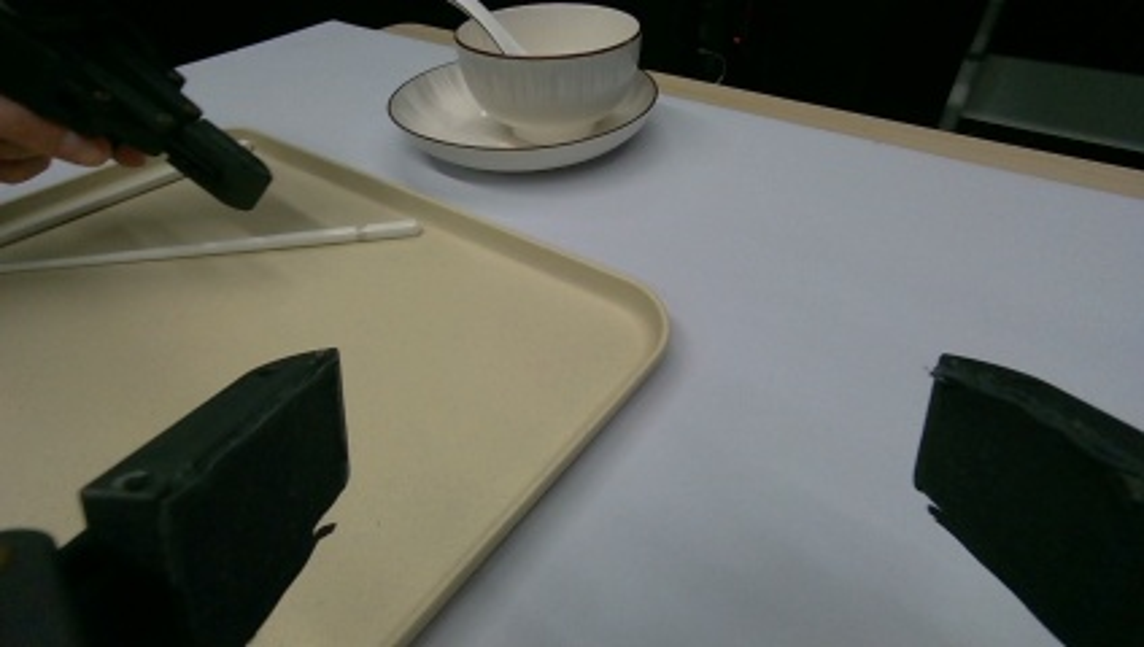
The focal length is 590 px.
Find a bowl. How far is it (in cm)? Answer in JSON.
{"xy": [549, 90], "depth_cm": 34.0}
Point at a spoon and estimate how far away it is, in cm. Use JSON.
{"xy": [503, 36], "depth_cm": 37.4}
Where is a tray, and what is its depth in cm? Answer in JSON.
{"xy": [497, 341], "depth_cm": 25.6}
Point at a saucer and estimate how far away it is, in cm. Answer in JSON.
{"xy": [438, 114], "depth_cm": 41.4}
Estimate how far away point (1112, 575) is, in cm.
6.2
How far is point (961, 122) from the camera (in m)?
1.42
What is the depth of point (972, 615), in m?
0.17
